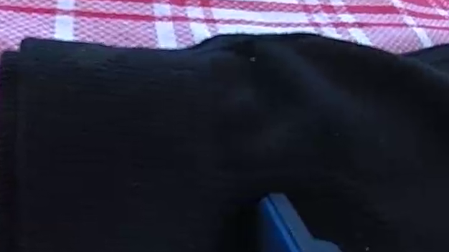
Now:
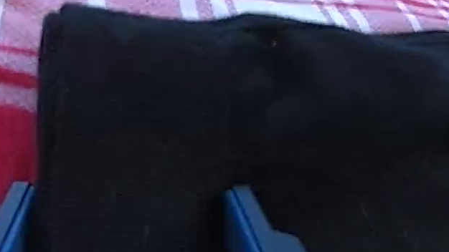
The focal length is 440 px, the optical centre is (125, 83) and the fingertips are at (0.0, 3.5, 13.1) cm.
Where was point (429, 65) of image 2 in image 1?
[442, 81]
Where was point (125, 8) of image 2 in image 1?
[93, 41]
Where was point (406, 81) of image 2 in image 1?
[418, 99]
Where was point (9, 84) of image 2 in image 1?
out of view
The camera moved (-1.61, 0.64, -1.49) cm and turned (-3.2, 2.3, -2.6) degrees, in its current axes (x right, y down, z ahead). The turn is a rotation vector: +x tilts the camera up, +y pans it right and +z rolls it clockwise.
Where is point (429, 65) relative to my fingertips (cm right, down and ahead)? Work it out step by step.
Same point in image 1: (442, 81)
Lens distortion: too large to triangulate
Depth ~ 14.2 cm
Right of the camera ~ 11.9 cm
Down from the camera ~ -0.7 cm
From the fingertips = (right, down, depth) - fingertips = (11.9, -0.7, 14.2) - (0.0, 3.5, 13.1) = (11.9, -4.2, 1.1) cm
Is that point where the fingertips would close? no
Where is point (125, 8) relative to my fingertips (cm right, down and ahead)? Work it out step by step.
Same point in image 1: (93, 41)
Lens distortion: small
With the camera's turn undone = (93, 41) rotated by (3.2, -2.3, 2.6) degrees = (77, 14)
Shift in x = 77 - 125 = -48 px
Pixels from centre = 77 - 125 = -48 px
Depth = (focal length * move right - pixels from centre * move ahead) / shift = (440 * (-1.61) - (-48) * (-1.49)) / (-48) = (-708.4 - 71.52) / (-48) = -779.92 / (-48) = 16.2 cm
Right of the camera = (x - centre x) * depth / focal length = (125 - 125) * 16.2 / 440 = 0.0 cm
Down from the camera = (y - centre y) * depth / focal length = (8 - 83) * 16.2 / 440 = -2.8 cm
From the fingertips = (right, down, depth) - fingertips = (0.0, -2.8, 16.2) - (0.0, 3.5, 13.1) = (0.0, -6.3, 3.1) cm
Is that point where the fingertips would close? no
